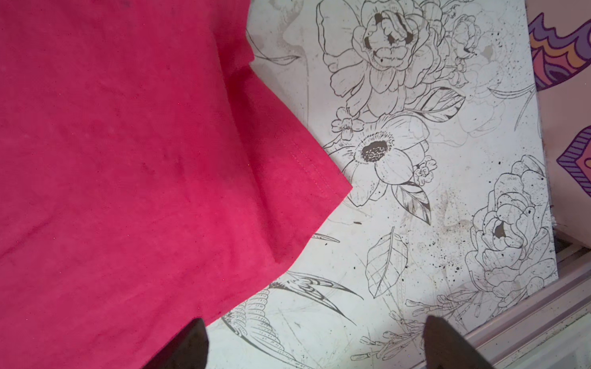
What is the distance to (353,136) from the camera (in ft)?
0.680

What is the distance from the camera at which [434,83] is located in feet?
0.696

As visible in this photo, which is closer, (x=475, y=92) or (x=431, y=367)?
(x=431, y=367)

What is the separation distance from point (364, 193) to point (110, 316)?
19.8 centimetres

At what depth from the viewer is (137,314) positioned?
0.197 meters

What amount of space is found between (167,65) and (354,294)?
21.2cm

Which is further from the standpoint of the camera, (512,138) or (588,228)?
(588,228)

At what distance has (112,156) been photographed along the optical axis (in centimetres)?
17.9

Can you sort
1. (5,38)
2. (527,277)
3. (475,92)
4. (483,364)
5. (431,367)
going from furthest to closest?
(527,277)
(475,92)
(5,38)
(431,367)
(483,364)

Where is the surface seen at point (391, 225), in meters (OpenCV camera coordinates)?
(0.083, 0.033, 0.224)

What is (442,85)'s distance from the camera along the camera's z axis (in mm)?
214

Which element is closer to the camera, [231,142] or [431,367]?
[431,367]

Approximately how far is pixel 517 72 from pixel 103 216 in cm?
34.4

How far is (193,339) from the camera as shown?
0.090m

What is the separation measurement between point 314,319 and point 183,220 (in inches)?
5.04

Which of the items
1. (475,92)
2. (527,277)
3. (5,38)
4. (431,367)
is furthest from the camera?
(527,277)

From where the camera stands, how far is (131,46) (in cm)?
17.2

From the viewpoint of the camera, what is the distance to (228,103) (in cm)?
18.5

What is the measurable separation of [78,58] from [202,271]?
0.475 feet

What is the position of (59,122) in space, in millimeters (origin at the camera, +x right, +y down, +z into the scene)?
(-139, -35, 172)

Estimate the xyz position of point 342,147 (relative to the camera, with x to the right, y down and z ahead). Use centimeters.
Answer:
(3.8, -2.7, 20.7)

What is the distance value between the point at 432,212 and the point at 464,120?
0.081 m

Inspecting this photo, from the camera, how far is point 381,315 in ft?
0.773
